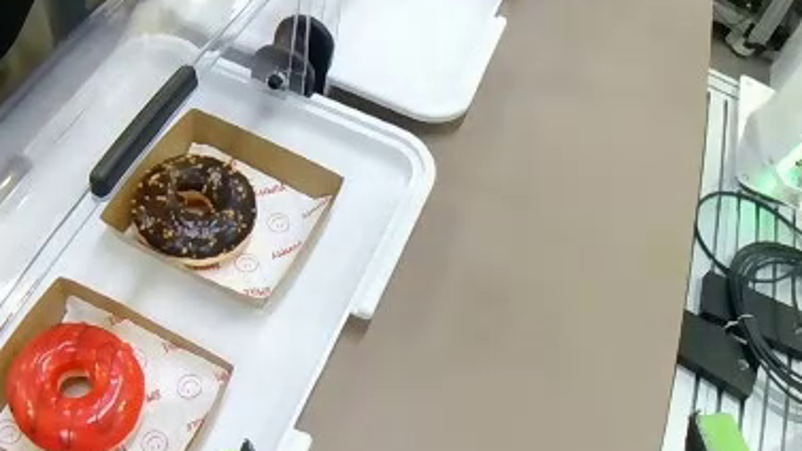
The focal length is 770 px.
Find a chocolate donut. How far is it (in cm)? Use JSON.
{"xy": [192, 211], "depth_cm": 55.5}
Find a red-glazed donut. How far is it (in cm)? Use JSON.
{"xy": [79, 428], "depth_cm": 43.7}
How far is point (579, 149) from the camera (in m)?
0.72
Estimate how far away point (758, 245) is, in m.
0.89
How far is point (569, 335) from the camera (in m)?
0.60
